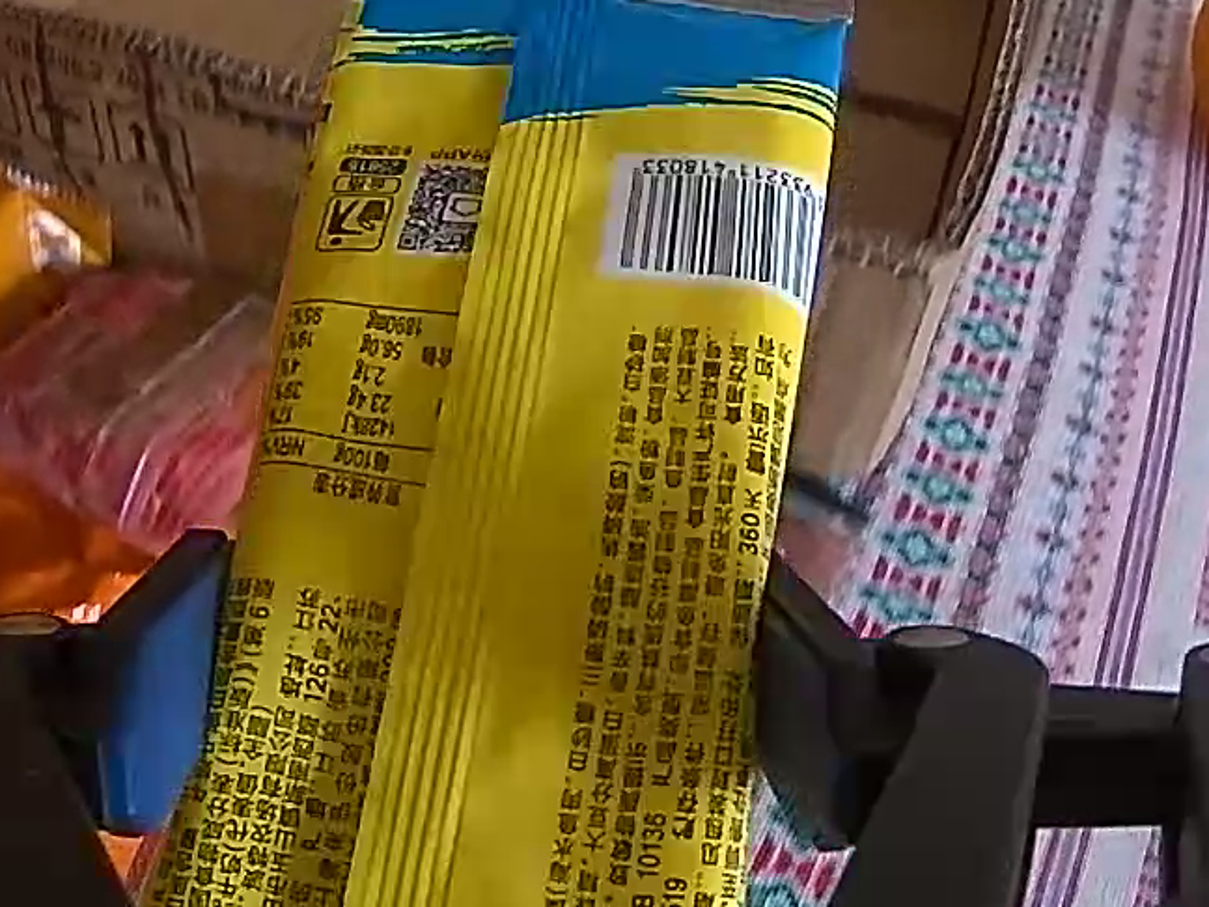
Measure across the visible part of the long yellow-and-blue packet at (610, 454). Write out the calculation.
Actual span ≈ 3.3 cm
Edge pixels: (439, 433), (781, 476)
Apparent span = √((781 - 439)² + (476 - 433)²) = 345 px
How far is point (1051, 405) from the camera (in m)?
0.316
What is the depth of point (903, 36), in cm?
39.0
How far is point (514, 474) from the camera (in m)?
0.130
